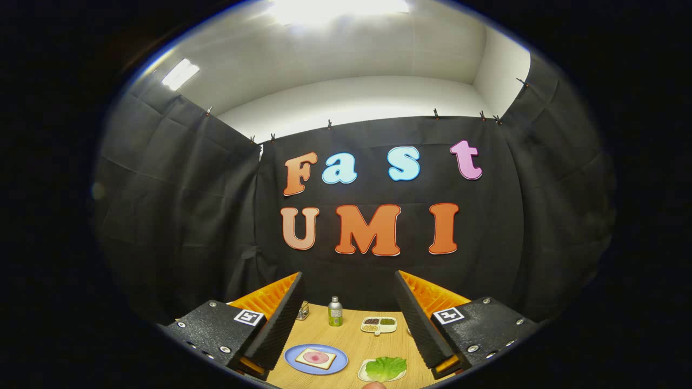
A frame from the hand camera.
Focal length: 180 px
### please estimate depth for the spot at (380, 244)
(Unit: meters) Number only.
0.943

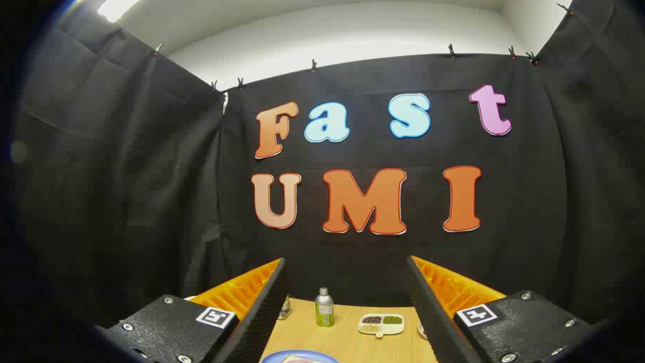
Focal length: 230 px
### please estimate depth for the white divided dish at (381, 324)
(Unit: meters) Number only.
0.667

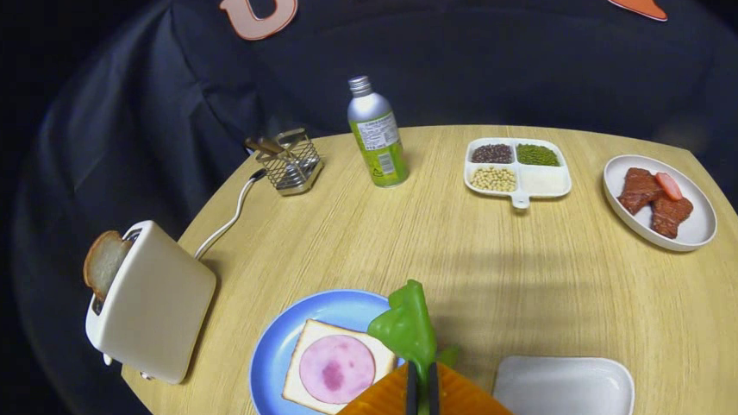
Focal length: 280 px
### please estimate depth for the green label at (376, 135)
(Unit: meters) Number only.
0.390

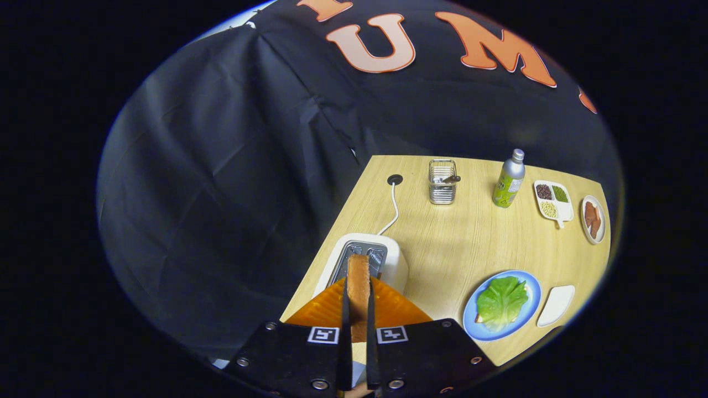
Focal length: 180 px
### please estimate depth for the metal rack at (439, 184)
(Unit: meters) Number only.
0.422

